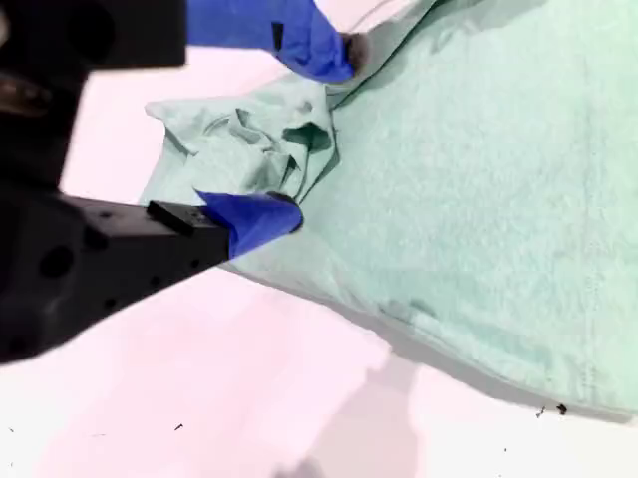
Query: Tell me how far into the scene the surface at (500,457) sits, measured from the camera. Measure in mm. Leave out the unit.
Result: 134
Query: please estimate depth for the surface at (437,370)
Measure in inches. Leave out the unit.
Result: 6
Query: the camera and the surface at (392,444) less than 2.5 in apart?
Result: No.
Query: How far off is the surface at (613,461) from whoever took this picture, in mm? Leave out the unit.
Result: 119
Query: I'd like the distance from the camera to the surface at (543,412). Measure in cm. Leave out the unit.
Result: 13
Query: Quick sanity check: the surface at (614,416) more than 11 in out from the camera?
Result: No.
